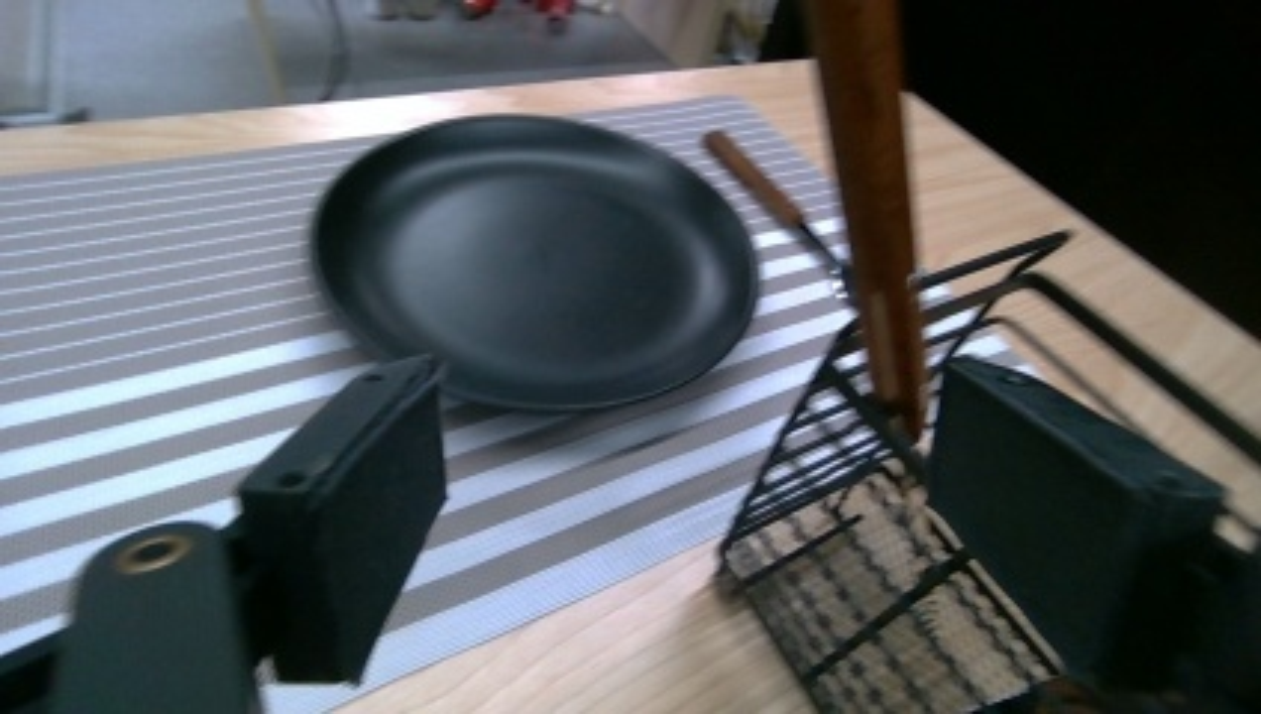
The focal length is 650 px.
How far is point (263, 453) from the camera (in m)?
0.24
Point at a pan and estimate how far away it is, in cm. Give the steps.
Pixel: (530, 254)
Edges: (313, 263), (753, 263)
Apparent span = 753 - 313 = 440 px
Real span: about 20.1 cm
Distance = focal length * real span / apparent span = 650 * 20.1 / 440 = 29.7 cm
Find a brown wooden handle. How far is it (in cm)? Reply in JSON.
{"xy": [721, 144], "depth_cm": 42.3}
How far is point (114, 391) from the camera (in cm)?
24.6
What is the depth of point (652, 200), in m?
0.36
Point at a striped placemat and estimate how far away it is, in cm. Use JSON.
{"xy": [176, 349], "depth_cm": 26.2}
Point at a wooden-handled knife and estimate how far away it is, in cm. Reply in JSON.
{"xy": [887, 266], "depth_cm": 11.6}
